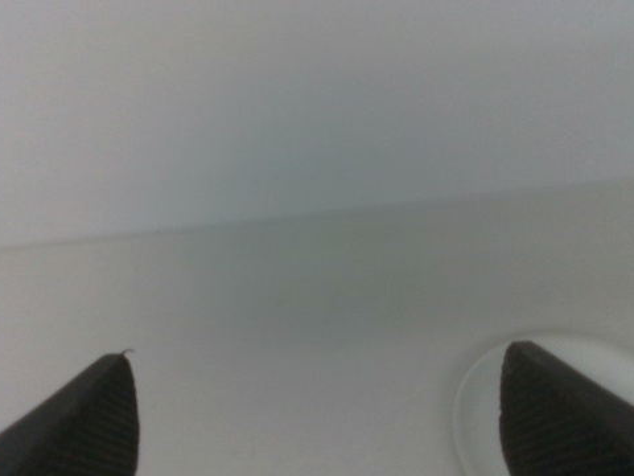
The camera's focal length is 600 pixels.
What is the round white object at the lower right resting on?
the pale flat surface

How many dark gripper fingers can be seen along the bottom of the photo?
There are two dark gripper fingers.

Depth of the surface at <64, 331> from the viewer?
54.9 cm

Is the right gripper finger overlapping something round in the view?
Yes, the right finger covers part of something round.

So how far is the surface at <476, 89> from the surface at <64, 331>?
45.1 cm

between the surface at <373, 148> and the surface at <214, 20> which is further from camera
The surface at <373, 148>

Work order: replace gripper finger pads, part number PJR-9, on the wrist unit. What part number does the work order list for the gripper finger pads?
The part number listed is PJR-9.

